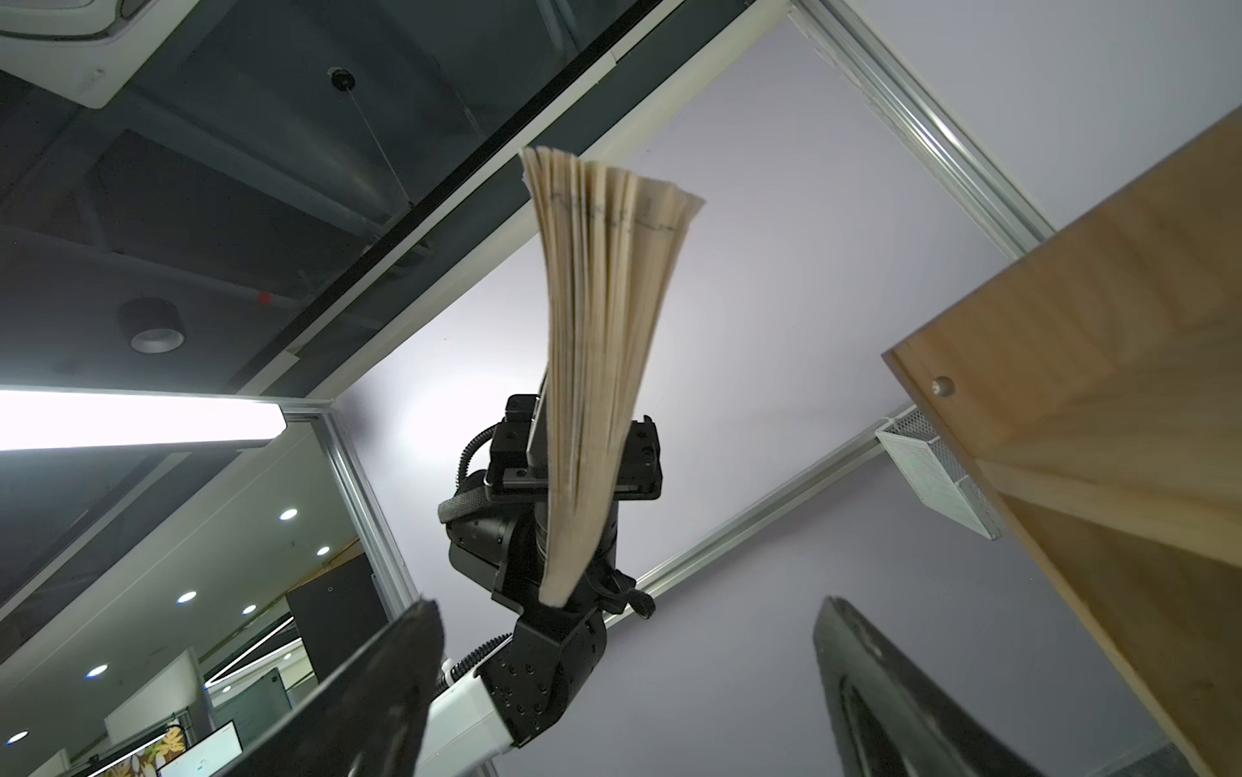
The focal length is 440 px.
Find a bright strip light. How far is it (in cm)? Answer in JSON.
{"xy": [134, 419], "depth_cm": 52.6}
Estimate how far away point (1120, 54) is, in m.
0.411
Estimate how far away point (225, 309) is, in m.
2.092
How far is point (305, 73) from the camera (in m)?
1.832
